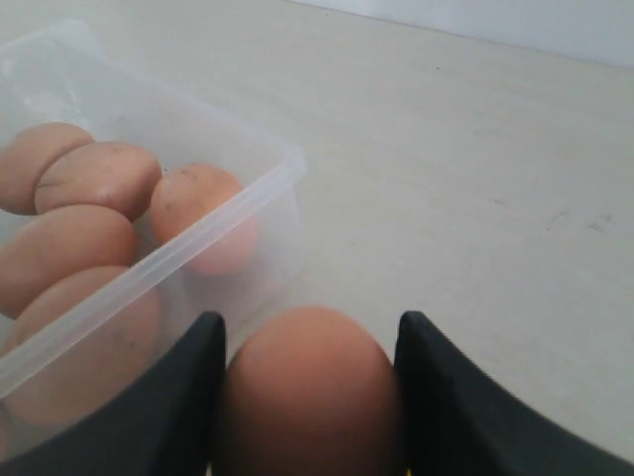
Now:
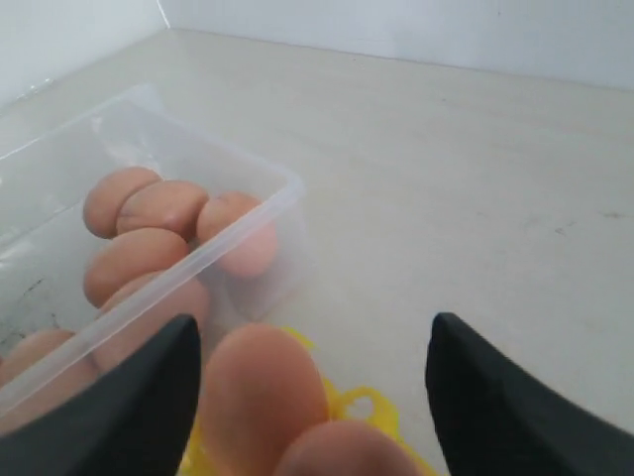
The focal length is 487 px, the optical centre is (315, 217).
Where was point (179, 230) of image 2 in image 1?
[123, 208]
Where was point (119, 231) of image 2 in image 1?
[38, 207]
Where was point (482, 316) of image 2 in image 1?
[519, 335]
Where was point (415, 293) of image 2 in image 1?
[431, 301]
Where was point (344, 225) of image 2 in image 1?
[332, 211]
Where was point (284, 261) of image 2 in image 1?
[269, 258]
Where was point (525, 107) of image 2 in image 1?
[529, 83]
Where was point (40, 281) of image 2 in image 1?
out of view
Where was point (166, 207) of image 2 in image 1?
[107, 180]
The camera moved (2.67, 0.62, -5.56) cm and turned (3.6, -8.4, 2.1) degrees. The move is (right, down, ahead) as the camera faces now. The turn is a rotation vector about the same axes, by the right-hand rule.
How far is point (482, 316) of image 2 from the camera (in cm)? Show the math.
Same point in image 1: (519, 335)
Lens distortion: small
Without the rotation = (519, 335) rotated by (-3.6, 8.4, -2.1) degrees = (619, 369)
Parallax in x = 619 - 482 = 137 px
Pixels from centre = 619 - 315 = 304 px
Depth = (focal length * move right - pixels from centre * move ahead) / parallax = (487 * 2.67 - 304 * (-5.56)) / 137 = (1300.29 - (-1690.24)) / 137 = 2990.53 / 137 = 21.8 cm
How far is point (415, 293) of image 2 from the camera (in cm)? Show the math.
Same point in image 1: (431, 301)
Lens distortion: small
Without the rotation = (431, 301) rotated by (-3.6, 8.4, -2.1) degrees = (516, 332)
Parallax in x = 516 - 415 = 101 px
Pixels from centre = 516 - 315 = 201 px
Depth = (focal length * move right - pixels from centre * move ahead) / parallax = (487 * 2.67 - 201 * (-5.56)) / 101 = (1300.29 - (-1117.56)) / 101 = 2417.85 / 101 = 23.9 cm
